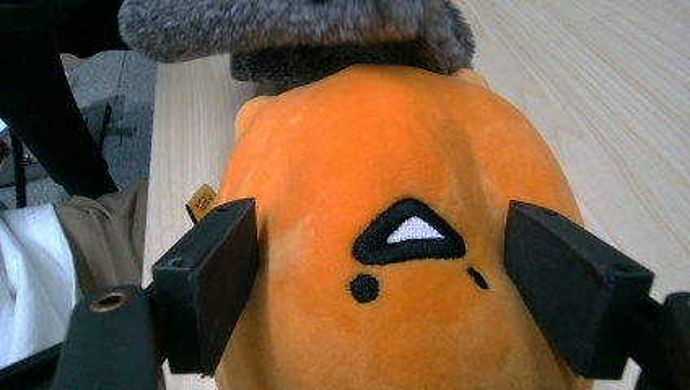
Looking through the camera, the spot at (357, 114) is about 3.7 in away.
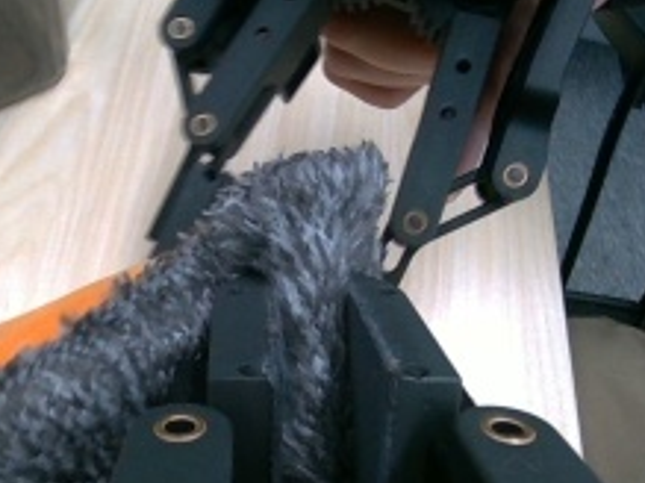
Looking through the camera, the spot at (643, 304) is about 21.0 in away.
